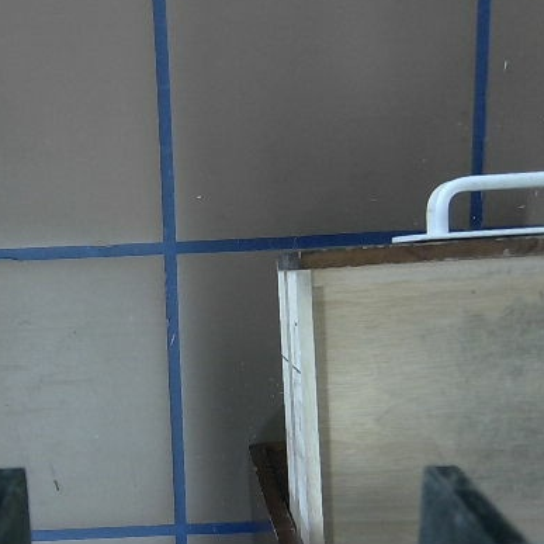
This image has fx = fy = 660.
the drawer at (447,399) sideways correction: Right by 15.0 centimetres
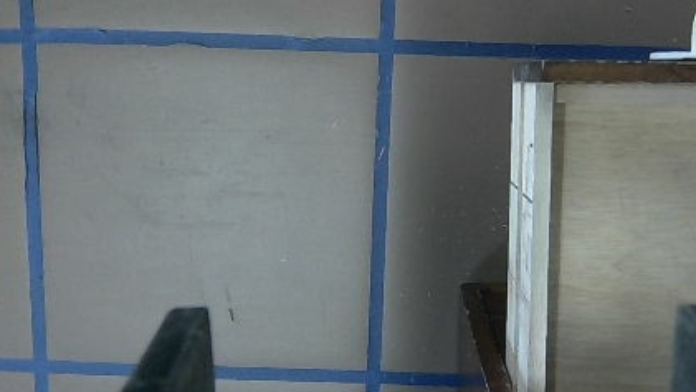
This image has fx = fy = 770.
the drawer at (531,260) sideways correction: Right by 5.5 centimetres
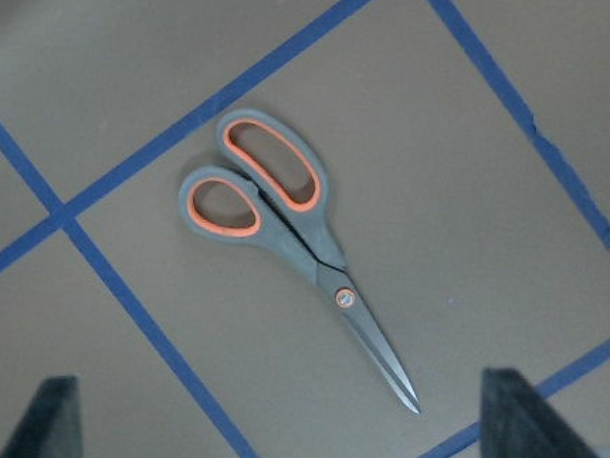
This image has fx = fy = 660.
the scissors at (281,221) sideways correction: Right by 1.6 centimetres
